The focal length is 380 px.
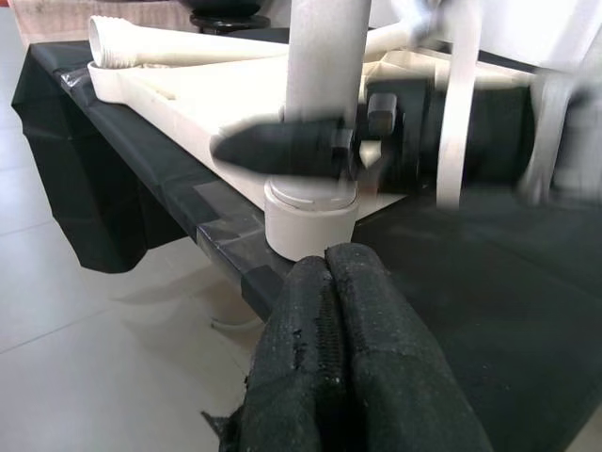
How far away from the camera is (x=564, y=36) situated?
714 millimetres

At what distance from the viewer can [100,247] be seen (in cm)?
82.8

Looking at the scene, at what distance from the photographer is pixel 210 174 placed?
1.023ft

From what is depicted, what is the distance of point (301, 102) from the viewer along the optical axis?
0.165 meters

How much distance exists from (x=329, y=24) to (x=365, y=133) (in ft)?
0.150

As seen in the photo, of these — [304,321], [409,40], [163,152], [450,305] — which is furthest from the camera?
[409,40]

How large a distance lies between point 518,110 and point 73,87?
481mm

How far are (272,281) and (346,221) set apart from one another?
0.173 ft

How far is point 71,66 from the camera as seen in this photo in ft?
1.648

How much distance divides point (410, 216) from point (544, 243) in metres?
0.099

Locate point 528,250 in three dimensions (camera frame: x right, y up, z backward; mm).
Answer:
(160, -17, -275)

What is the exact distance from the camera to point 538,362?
19.7 cm

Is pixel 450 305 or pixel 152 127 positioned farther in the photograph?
pixel 152 127

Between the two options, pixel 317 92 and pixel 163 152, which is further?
pixel 163 152

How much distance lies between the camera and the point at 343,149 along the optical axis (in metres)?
0.164

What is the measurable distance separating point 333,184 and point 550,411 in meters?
0.144

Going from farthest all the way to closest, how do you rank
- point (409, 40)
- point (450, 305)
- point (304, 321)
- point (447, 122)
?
point (409, 40), point (450, 305), point (447, 122), point (304, 321)

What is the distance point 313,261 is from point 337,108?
0.095 m

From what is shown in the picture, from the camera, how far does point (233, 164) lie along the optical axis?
17.7 centimetres

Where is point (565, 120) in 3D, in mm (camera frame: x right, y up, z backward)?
(99, 41, -145)

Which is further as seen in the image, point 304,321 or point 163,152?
point 163,152

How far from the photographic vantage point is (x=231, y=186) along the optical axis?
296 millimetres

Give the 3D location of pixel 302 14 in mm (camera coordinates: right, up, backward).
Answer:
(-1, 88, -157)
